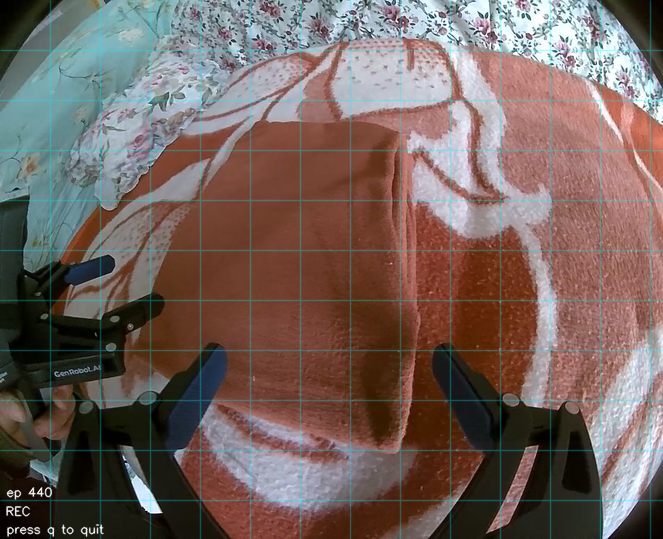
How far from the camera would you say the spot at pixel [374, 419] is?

Approx. 4.8 inches.

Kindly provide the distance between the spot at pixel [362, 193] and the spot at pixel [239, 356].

Approx. 5.9 inches.

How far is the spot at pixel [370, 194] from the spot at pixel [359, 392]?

Approx. 5.5 inches.

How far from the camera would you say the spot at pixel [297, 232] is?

Approx. 7.2 inches.

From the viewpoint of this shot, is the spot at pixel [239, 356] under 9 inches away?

Yes.

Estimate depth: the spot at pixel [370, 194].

Approx. 7.4 inches.

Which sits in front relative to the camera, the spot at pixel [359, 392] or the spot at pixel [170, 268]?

The spot at pixel [359, 392].

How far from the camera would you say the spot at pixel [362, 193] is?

Approx. 7.4 inches.

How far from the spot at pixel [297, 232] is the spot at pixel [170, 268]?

Approx. 5.1 inches.

